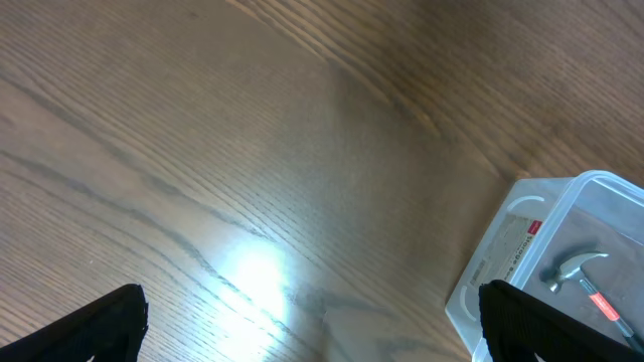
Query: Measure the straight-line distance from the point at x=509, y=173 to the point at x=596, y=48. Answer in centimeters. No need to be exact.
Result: 15
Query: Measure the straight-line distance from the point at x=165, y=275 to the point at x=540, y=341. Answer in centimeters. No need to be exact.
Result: 35
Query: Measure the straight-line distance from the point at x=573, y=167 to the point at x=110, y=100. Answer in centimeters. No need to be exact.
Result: 49
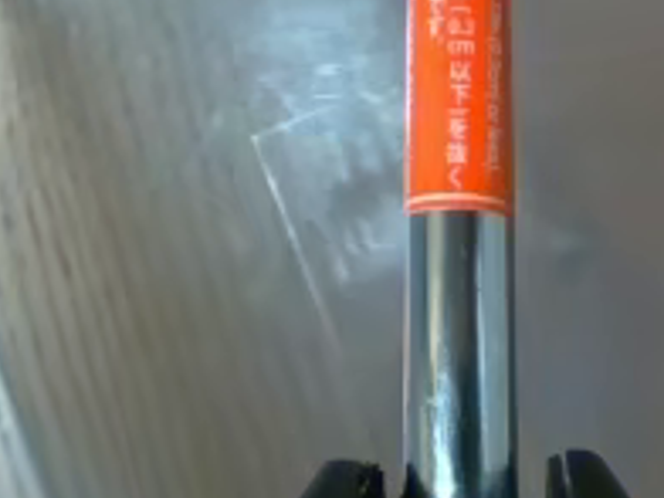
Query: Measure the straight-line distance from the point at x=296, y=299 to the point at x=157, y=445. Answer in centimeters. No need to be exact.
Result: 3
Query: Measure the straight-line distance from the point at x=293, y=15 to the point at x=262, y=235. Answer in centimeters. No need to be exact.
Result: 4
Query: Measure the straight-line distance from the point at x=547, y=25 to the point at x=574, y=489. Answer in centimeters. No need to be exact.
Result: 12
